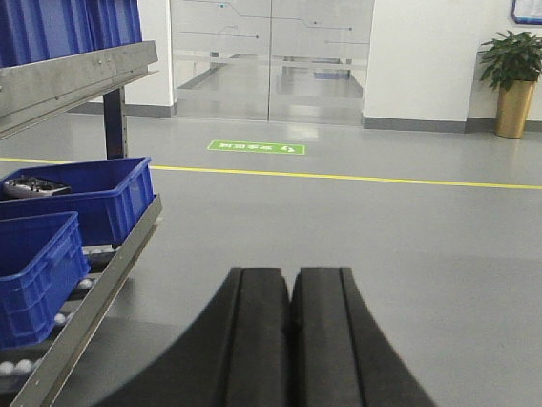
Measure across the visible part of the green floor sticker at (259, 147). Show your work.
True size ≈ 74.9 cm
Opposite edges: (210, 145), (304, 149)
Size in pixels = √((304 - 210)² + (149 - 145)²) = 94 px
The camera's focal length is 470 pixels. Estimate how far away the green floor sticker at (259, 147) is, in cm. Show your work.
Depth = focal length · true size / size in pixels = 470 · 74.9 / 94 = 374.5 cm
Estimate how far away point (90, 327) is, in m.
1.108
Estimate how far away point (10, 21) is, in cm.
79.2
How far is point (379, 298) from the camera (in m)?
1.781
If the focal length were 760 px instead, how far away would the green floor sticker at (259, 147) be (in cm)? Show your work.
Depth = focal length · true size / size in pixels = 760 · 74.9 / 94 = 605.6 cm
